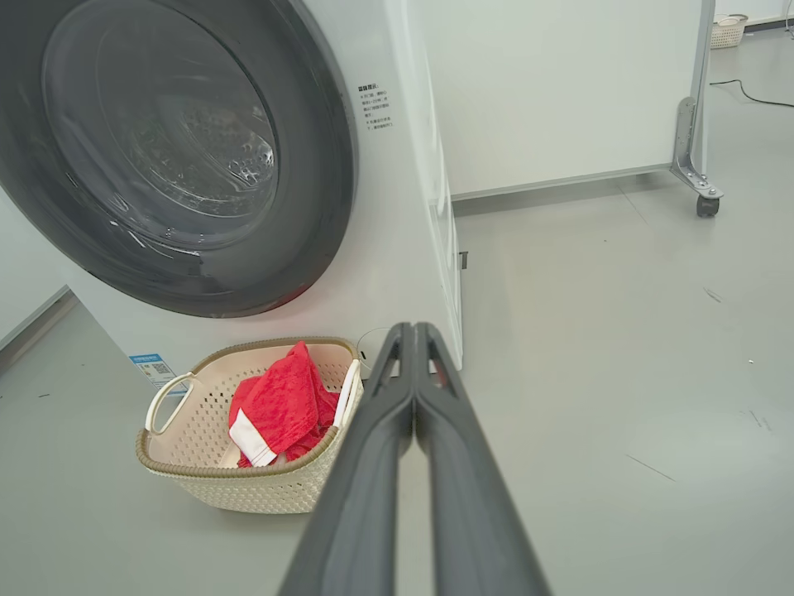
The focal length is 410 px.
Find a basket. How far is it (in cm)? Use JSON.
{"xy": [189, 452], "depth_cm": 58.9}
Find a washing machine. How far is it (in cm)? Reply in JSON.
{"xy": [204, 131], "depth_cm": 50.0}
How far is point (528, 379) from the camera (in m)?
0.655
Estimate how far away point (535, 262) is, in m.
0.914
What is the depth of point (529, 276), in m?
0.879
